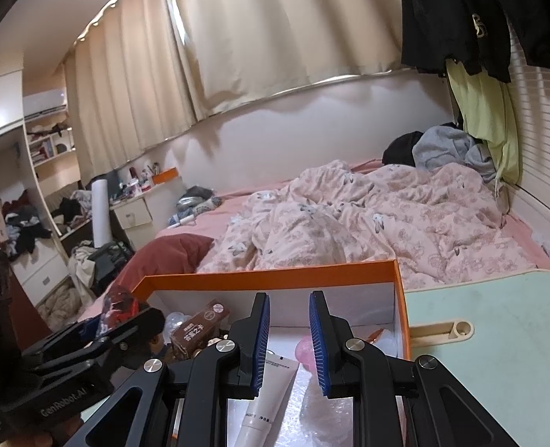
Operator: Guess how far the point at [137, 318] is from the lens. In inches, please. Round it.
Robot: Around 5 inches
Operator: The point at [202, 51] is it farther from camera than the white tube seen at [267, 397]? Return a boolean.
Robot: True
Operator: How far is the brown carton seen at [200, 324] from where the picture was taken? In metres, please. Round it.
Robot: Around 0.18 metres
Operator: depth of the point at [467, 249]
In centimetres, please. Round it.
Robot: Around 43 centimetres
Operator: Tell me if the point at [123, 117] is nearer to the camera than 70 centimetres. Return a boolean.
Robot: False
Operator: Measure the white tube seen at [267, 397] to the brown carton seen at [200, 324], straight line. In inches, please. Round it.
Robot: Around 3 inches
